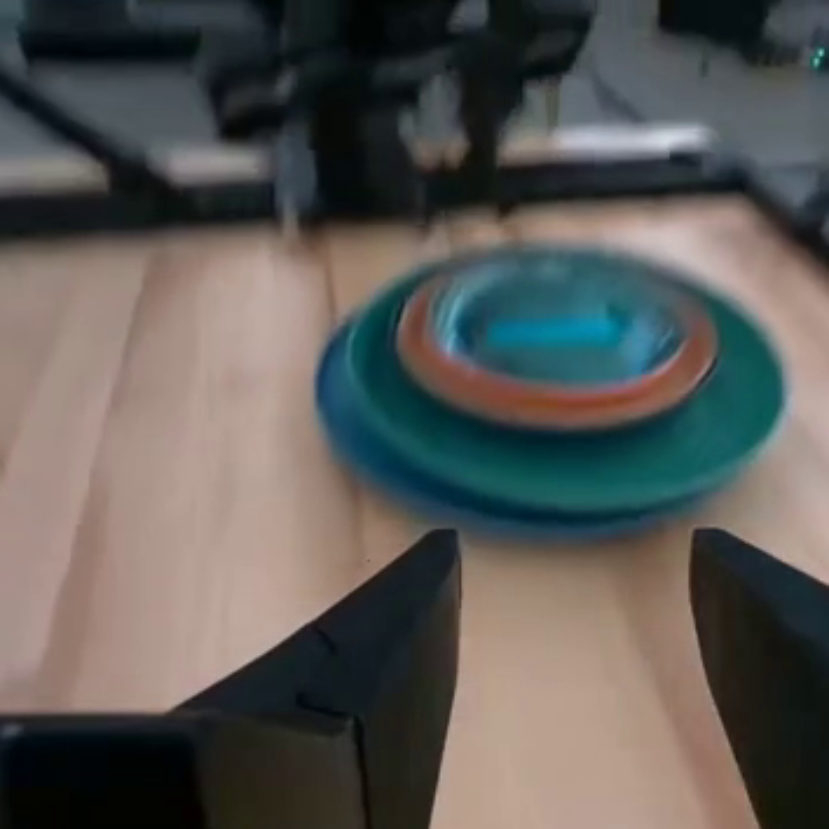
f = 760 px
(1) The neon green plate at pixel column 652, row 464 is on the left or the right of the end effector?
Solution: Right
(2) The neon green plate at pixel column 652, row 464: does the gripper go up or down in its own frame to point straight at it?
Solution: Down
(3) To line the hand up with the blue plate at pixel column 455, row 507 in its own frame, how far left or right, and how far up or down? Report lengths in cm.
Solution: Left 4.0 centimetres, then down 11.1 centimetres
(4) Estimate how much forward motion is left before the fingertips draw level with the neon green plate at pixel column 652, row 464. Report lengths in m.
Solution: 0.258 metres
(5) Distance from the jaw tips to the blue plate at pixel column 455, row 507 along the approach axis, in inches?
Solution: 9.2 inches
